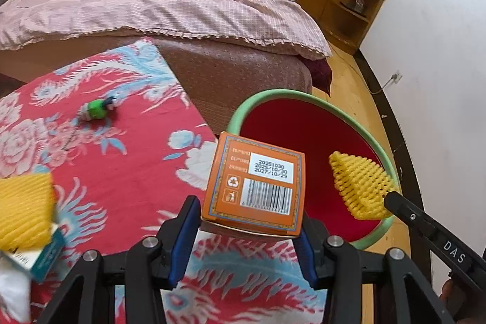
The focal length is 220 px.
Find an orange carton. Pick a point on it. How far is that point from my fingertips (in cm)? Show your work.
Where the fingertips would meet: pixel (244, 201), depth ≈ 13.1 cm
Orange carton: pixel (254, 196), depth ≈ 8.9 cm
Forward = object depth - fingertip depth = 8.9 - 13.1 = -4.2 cm
Right of the fingertips ≈ 0.4 cm
Down from the fingertips ≈ -1.4 cm
Straight-line distance = √(forward² + right² + down²) = √((-4.2)² + 0.4² + (-1.4)²) = 4.4 cm
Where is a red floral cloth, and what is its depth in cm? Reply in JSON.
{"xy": [243, 306], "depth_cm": 12.3}
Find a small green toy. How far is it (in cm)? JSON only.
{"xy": [97, 109], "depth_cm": 17.7}
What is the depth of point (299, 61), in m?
0.560
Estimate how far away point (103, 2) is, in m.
0.512
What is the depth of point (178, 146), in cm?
19.4
